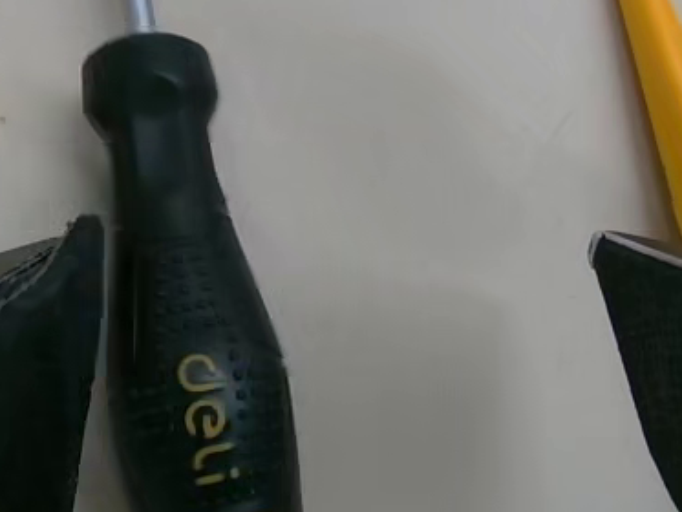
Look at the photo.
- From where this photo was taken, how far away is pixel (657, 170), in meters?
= 0.149
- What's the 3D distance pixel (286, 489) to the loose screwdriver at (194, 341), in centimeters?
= 2.5
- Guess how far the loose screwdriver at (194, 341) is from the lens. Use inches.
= 4.0
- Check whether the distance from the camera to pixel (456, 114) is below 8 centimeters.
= No.
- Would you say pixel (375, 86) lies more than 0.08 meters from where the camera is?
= Yes.
